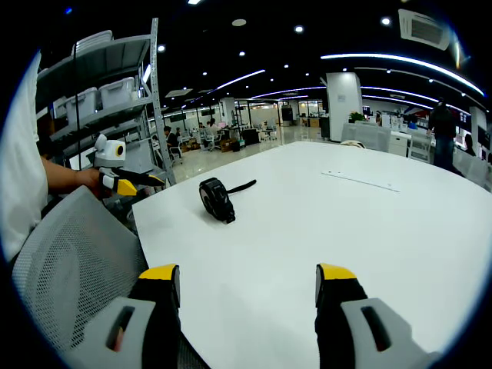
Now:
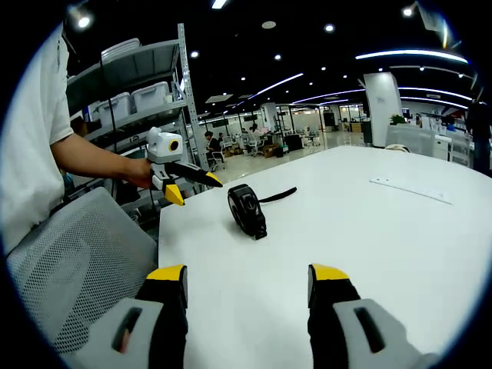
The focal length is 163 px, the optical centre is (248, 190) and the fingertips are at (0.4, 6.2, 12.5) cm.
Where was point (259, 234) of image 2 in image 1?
[229, 219]
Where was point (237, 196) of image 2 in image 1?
[209, 188]
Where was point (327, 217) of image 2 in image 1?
[284, 204]
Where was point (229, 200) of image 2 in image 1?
[201, 191]
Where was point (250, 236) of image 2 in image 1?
[222, 221]
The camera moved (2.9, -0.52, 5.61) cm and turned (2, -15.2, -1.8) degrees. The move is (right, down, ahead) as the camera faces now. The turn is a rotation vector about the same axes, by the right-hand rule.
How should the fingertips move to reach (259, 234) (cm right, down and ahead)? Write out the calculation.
Same point in image 1: (229, 219)
Lens distortion: too large to triangulate
Depth by eye ≈ 28.7 cm
Right of the camera ≈ 2.0 cm
Down from the camera ≈ 7.9 cm
From the fingertips = (right, down, depth) - fingertips = (2.0, 7.9, 28.7) - (0.4, 6.2, 12.5) = (1.6, 1.7, 16.2) cm
Between the fingers? no
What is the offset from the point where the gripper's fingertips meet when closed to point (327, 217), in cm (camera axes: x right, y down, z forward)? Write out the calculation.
Same point in image 1: (284, 204)
Lens distortion: small
Corrected for the turn = (284, 204) rotated by (-2, 15.2, 1.8) degrees = (333, 213)
Disparity in x = 333 - 327 = 6 px, too small to triangulate
Depth by eye ≈ 29.5 cm
Right of the camera ≈ 15.7 cm
Down from the camera ≈ 5.4 cm
From the fingertips = (right, down, depth) - fingertips = (15.7, 5.4, 29.5) - (0.4, 6.2, 12.5) = (15.3, -0.8, 17.0) cm
Between the fingers? no
